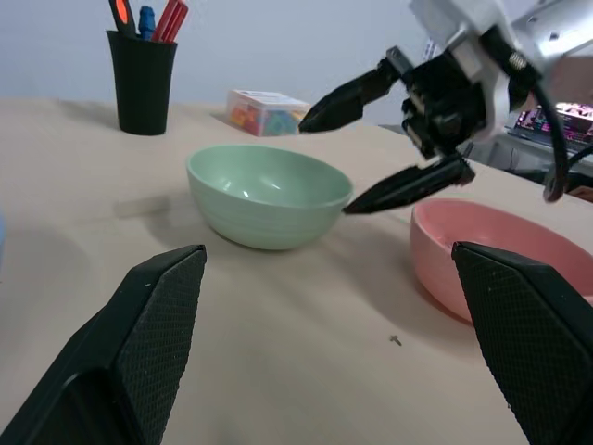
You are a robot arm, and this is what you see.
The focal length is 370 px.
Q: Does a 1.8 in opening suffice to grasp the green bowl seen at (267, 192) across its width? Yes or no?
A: No.
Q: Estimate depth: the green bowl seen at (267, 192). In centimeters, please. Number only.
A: 36.4
